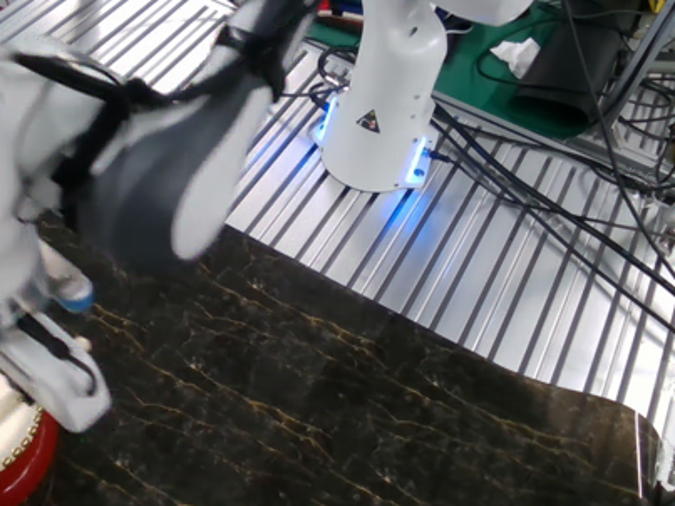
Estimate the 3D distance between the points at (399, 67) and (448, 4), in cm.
10.9
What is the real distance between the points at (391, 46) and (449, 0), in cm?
10.1
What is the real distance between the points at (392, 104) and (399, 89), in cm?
2.6
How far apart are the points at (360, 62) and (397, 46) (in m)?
0.071
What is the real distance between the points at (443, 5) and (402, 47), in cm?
7.7
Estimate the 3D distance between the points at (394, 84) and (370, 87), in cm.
3.5
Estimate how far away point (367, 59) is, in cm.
99.2
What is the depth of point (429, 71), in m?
0.981
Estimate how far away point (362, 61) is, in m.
1.006
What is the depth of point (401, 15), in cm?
94.4
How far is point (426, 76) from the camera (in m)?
0.985
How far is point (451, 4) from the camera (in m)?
0.874
